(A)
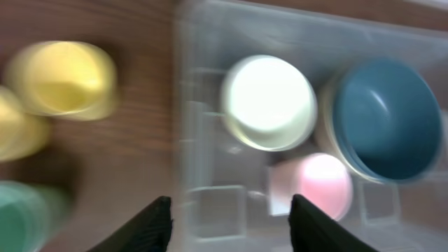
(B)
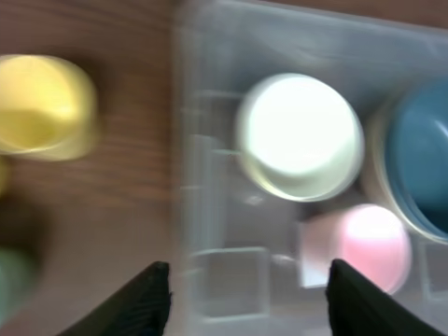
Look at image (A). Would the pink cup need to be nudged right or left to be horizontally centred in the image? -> left
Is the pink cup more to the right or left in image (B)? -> right
